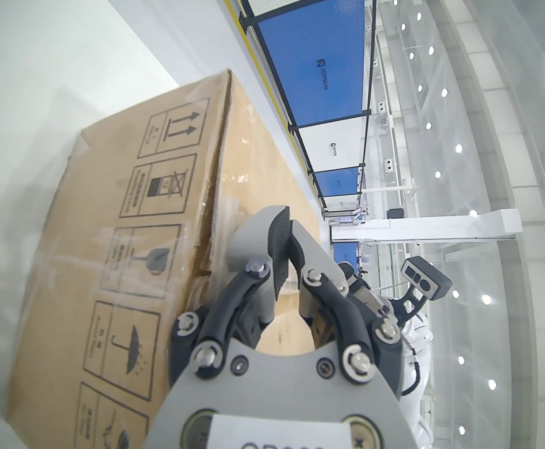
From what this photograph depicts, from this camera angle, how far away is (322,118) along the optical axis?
9.073ft

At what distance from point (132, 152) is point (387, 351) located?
161mm

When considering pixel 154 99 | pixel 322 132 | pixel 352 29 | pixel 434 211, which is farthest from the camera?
pixel 434 211

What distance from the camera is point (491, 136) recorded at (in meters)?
3.99

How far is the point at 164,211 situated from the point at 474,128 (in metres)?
6.64

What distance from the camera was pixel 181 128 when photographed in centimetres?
11.2

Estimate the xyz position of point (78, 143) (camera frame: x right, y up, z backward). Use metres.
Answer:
(-0.162, 0.065, -0.154)

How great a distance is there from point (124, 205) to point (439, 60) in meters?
7.90

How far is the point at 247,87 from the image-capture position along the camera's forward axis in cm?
176.7

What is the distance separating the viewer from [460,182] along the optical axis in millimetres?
4758

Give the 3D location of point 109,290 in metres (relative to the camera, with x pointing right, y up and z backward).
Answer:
(-0.080, -0.032, -0.093)

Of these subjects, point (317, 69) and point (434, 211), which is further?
point (434, 211)

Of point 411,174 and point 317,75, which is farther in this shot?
point 411,174

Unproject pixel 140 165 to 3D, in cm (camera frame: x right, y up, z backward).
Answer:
(-8.0, 3.4, -11.4)

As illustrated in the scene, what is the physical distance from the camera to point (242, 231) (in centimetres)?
10.3

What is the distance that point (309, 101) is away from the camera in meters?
2.51

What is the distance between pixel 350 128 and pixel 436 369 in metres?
6.79

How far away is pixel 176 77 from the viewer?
1035 mm

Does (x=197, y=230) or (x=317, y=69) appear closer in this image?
(x=197, y=230)

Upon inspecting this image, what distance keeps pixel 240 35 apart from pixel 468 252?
21.332ft

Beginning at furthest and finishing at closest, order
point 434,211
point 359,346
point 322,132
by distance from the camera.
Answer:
point 434,211, point 322,132, point 359,346

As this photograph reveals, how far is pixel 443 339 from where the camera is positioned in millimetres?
5313

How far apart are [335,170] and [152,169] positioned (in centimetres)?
414.5
